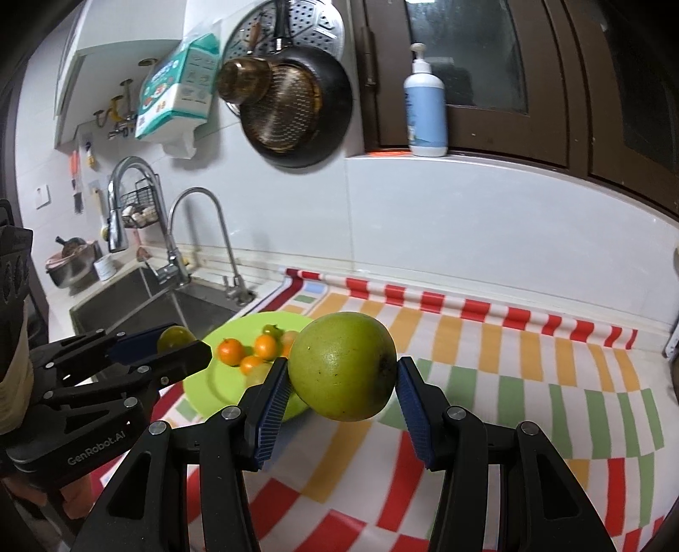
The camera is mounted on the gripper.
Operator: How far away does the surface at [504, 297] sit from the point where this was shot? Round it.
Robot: 37 centimeters
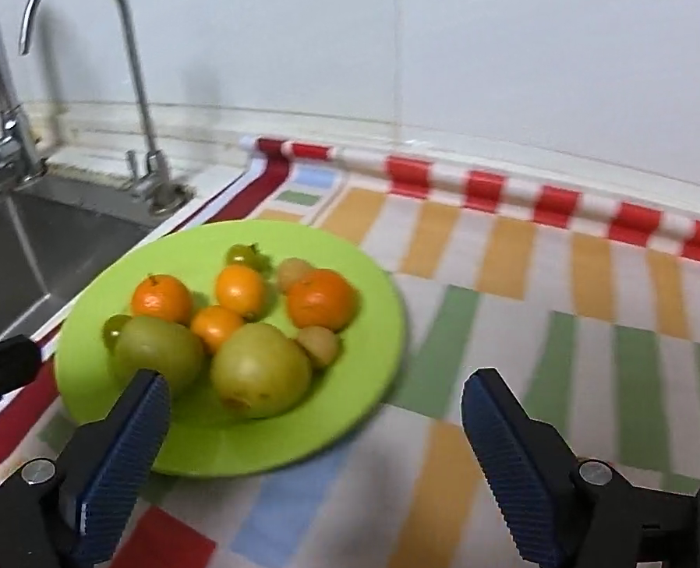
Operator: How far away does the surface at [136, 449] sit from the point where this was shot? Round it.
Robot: 9 centimeters
